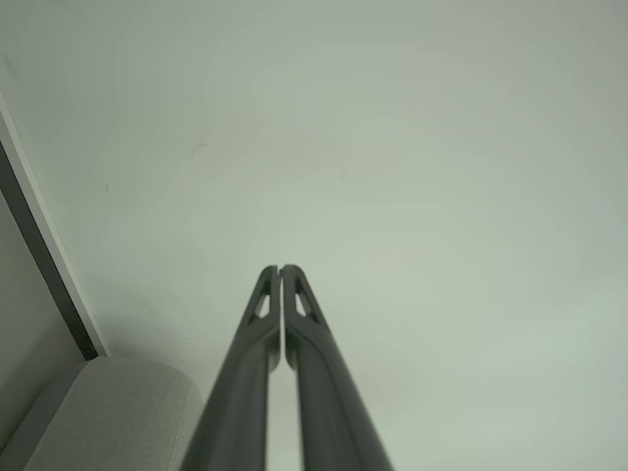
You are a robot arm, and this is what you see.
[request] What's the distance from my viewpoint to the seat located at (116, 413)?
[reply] 51.9 cm
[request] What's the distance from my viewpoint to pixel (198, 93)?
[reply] 47.7 cm
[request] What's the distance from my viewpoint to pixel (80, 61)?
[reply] 43.3 cm
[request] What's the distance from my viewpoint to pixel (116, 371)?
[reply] 59.0 cm
